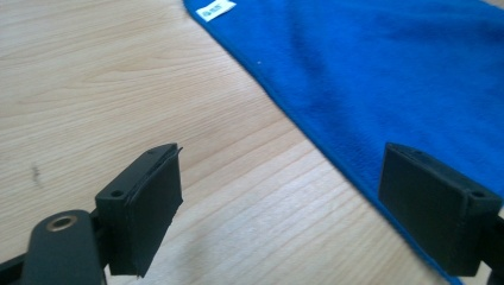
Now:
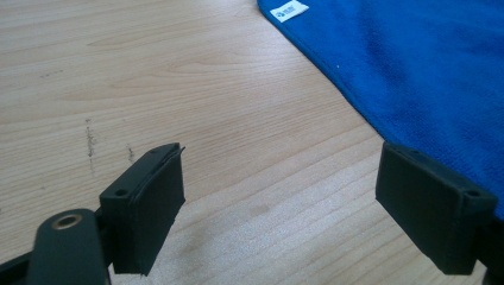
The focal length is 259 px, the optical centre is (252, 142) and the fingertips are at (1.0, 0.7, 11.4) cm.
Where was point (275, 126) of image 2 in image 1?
[203, 124]
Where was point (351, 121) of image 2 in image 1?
[273, 116]
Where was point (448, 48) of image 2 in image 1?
[370, 35]
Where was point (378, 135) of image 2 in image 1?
[297, 128]
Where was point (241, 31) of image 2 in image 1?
[165, 34]
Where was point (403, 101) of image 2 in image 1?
[320, 92]
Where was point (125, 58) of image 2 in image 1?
[37, 71]
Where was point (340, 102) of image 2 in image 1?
[261, 99]
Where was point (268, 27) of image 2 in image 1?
[193, 28]
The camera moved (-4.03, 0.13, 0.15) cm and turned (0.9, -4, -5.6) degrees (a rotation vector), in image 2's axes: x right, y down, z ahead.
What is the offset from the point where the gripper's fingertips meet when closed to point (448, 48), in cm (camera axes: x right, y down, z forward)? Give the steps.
Same point in image 1: (370, 35)
Lens distortion: small
With the camera's turn undone = (370, 35) rotated by (-0.9, 4, 5.6) degrees = (402, 49)
Parallax in x = 402 - 448 = -46 px
Pixels from centre = 402 - 252 = 150 px
Depth = (focal length * move right - pixels from centre * move ahead) / parallax = (259 * (-4.03) - 150 * 0.15) / (-46) = (-1043.77 - 22.5) / (-46) = -1066.27 / (-46) = 23.2 cm
Right of the camera: about 17.8 cm
Down from the camera: about -8.6 cm
Offset = (right, down, depth) - fingertips = (17.8, -8.6, 23.2) - (1.0, 0.7, 11.4) = (16.8, -9.3, 11.8) cm
Is that point where the fingertips would close? no
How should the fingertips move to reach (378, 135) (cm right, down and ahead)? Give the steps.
Same point in image 1: (297, 128)
Lens distortion: small
With the camera's turn undone = (297, 128) rotated by (-0.9, 4, 5.6) degrees = (317, 137)
Parallax in x = 317 - 378 = -61 px
Pixels from centre = 317 - 252 = 65 px
Depth = (focal length * move right - pixels from centre * move ahead) / parallax = (259 * (-4.03) - 65 * 0.15) / (-61) = (-1043.77 - 9.75) / (-61) = -1053.52 / (-61) = 17.3 cm
Right of the camera = (x - centre x) * depth / focal length = (378 - 252) * 17.3 / 259 = 8.4 cm
Down from the camera = (y - centre y) * depth / focal length = (135 - 142) * 17.3 / 259 = -0.5 cm
Offset = (right, down, depth) - fingertips = (8.4, -0.5, 17.3) - (1.0, 0.7, 11.4) = (7.4, -1.2, 5.9) cm
Is that point where the fingertips would close? no
